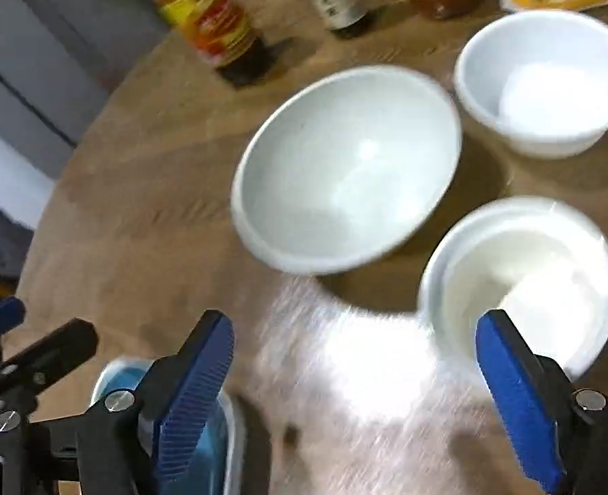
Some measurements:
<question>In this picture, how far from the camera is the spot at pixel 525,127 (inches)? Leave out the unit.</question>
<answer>9.5</answer>
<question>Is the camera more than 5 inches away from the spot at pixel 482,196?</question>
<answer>Yes</answer>
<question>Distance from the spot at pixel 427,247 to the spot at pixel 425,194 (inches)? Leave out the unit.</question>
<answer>1.3</answer>
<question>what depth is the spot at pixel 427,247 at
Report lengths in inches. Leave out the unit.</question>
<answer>9.7</answer>
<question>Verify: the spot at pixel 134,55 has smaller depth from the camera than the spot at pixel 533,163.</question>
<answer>No</answer>
